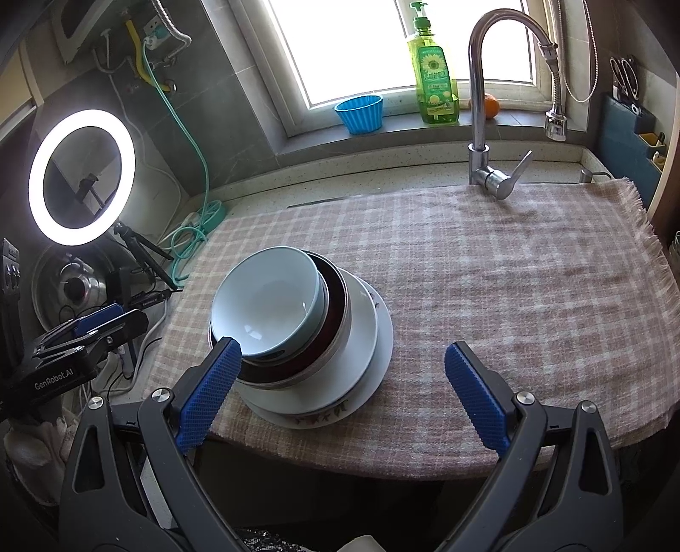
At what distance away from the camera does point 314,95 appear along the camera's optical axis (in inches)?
23.47

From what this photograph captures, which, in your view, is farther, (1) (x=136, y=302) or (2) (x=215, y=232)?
(2) (x=215, y=232)

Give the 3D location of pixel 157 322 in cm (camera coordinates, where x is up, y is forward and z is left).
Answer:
(-11.6, 45.4, 39.0)

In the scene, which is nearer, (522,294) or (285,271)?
(285,271)

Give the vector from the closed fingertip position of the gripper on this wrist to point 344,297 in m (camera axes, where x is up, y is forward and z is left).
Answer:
(0.013, 0.092, -0.002)

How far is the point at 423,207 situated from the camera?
0.41 meters

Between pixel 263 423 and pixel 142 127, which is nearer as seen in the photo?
pixel 263 423

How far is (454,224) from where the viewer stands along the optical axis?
369mm

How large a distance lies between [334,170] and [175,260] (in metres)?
0.48

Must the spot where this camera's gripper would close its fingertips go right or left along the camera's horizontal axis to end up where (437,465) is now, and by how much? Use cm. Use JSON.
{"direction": "right", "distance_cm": 9.5}

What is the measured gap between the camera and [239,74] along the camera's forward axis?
1.441ft

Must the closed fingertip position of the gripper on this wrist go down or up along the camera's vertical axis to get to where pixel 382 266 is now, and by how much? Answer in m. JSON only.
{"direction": "up", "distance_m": 0.040}

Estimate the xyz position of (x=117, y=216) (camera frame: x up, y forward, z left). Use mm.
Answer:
(111, 400, 472)

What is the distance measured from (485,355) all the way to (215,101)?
71.2 cm

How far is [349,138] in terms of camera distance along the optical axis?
0.55 meters

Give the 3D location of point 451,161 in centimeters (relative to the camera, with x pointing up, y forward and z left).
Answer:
(24.3, 52.5, -25.3)

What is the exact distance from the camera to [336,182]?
0.60 meters

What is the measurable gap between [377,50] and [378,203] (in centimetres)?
42.1

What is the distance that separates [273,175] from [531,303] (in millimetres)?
624

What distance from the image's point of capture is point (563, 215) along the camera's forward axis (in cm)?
31.2

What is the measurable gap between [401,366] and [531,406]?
0.709 ft

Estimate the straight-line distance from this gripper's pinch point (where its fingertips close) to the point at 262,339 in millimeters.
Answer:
121

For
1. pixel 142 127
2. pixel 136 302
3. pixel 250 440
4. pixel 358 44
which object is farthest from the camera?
pixel 142 127

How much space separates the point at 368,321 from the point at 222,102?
0.59 meters

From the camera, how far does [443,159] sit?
0.52 m

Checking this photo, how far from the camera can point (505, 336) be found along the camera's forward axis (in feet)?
0.81

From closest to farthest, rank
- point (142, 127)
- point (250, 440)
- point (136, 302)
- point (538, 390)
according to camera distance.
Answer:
1. point (538, 390)
2. point (250, 440)
3. point (136, 302)
4. point (142, 127)
